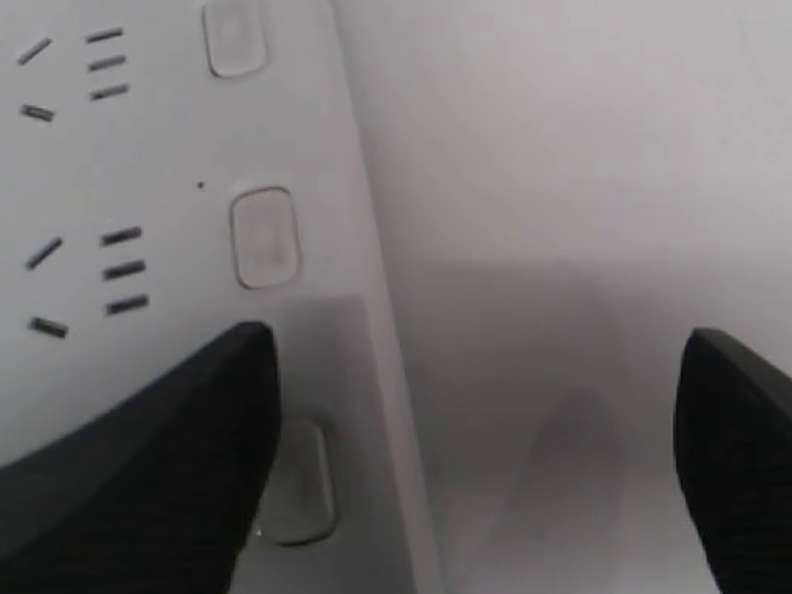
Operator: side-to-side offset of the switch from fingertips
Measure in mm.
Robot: 27 millimeters left, more or less.
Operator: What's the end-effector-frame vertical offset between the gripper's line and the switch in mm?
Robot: It's 7 millimeters down.
